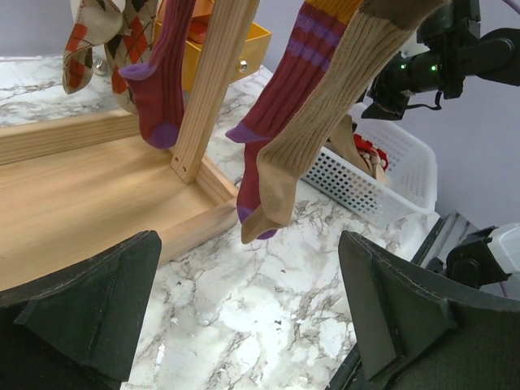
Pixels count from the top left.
* **required lateral move for the limp tan-brown fabric sock at (382,24):** right
* **the limp tan-brown fabric sock at (382,24) distance along gripper axis:** 9.9 centimeters
